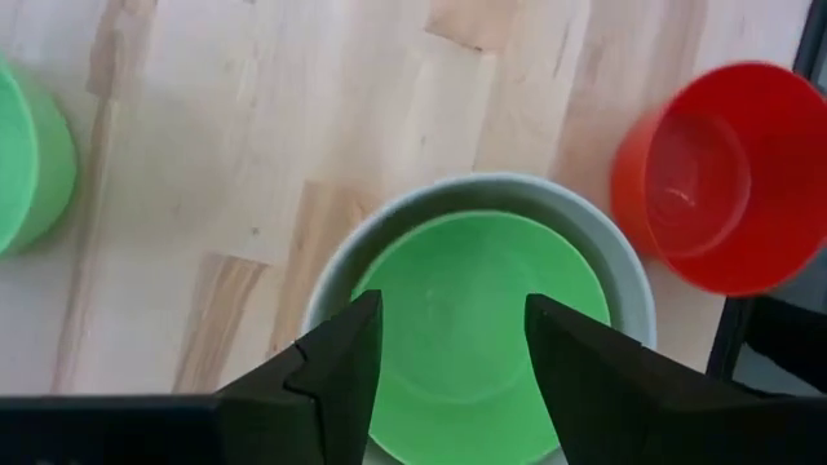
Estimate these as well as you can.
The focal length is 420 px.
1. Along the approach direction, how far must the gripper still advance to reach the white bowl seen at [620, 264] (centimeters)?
7.2 cm or so.
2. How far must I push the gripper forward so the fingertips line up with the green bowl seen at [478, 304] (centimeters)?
About 10.5 cm along the axis.
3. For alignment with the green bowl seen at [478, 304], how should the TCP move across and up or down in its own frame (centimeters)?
The gripper should go 2.3 cm right and 5.7 cm down.
